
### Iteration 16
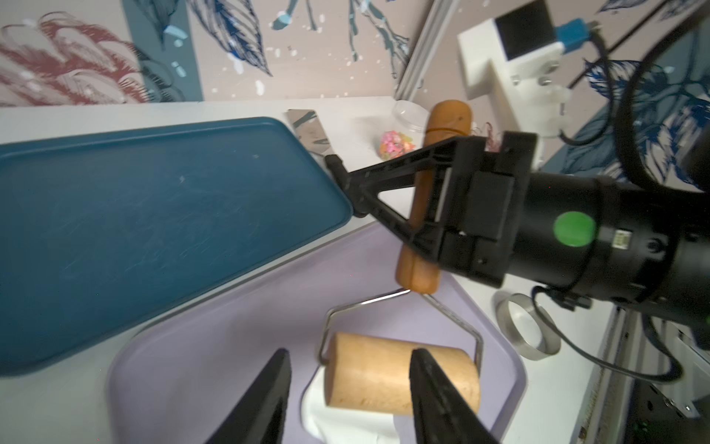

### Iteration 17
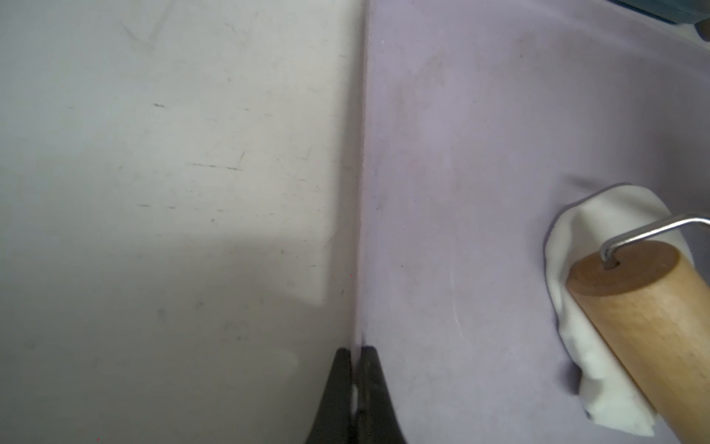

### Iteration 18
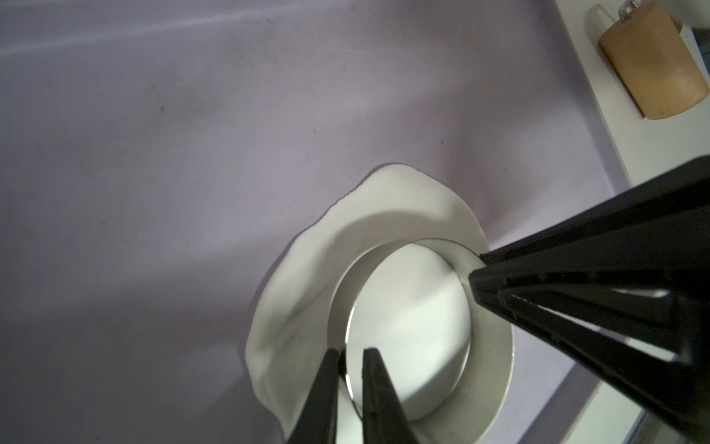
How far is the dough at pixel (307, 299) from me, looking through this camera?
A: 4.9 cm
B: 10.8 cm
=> B
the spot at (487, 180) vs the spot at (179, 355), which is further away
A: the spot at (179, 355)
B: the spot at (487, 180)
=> B
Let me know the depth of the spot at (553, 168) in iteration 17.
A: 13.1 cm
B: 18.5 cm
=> A
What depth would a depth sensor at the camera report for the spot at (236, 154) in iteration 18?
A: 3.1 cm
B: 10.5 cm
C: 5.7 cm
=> B
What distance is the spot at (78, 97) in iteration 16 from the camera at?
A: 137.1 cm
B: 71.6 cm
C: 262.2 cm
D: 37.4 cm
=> D
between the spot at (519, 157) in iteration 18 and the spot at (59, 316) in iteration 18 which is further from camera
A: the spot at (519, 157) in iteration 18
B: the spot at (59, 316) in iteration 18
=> A
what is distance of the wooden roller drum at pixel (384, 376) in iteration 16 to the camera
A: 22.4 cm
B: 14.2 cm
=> B
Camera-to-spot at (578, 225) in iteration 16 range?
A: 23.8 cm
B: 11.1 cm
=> B
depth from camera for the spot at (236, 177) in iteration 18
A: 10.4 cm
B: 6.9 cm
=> A
